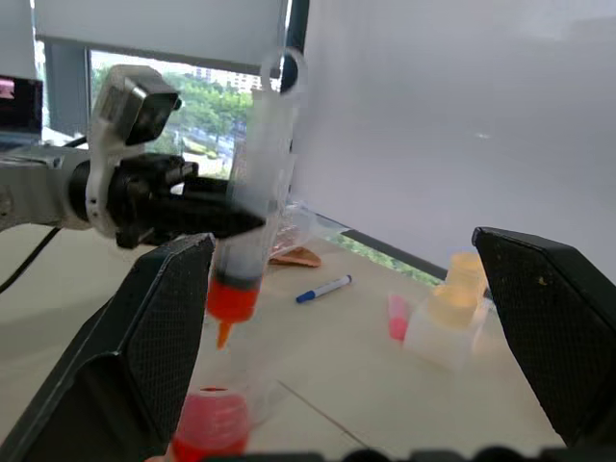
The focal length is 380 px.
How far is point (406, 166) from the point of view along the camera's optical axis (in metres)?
0.800

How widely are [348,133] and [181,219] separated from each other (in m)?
0.671

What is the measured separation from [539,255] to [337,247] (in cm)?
73.8

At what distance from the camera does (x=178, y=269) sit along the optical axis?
78 mm

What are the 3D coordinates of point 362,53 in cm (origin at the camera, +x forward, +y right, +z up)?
(82.3, 12.8, 38.4)

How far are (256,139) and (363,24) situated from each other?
0.706 meters

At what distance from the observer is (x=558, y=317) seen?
70 millimetres

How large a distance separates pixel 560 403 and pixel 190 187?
26.6 cm

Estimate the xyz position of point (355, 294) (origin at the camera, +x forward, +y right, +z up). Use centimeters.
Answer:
(61.5, 8.4, -10.4)

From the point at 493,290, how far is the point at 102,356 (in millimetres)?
86

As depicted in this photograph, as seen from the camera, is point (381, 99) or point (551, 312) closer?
point (551, 312)

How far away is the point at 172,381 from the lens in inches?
2.83

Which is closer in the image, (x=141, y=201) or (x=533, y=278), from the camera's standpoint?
(x=533, y=278)

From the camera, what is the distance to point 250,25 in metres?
0.978

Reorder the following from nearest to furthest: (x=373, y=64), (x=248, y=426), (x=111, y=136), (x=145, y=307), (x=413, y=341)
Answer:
(x=145, y=307)
(x=111, y=136)
(x=248, y=426)
(x=413, y=341)
(x=373, y=64)

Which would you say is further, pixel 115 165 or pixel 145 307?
pixel 115 165

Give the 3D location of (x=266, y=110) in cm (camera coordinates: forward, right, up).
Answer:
(23.8, -2.3, 7.5)

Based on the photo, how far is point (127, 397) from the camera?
62 millimetres

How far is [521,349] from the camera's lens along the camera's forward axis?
0.267ft

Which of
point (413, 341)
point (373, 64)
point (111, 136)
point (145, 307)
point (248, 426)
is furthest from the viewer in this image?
point (373, 64)

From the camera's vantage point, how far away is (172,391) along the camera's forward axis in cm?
7.2

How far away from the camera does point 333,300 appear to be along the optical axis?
1.912 ft

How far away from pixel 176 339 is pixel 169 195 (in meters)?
0.207
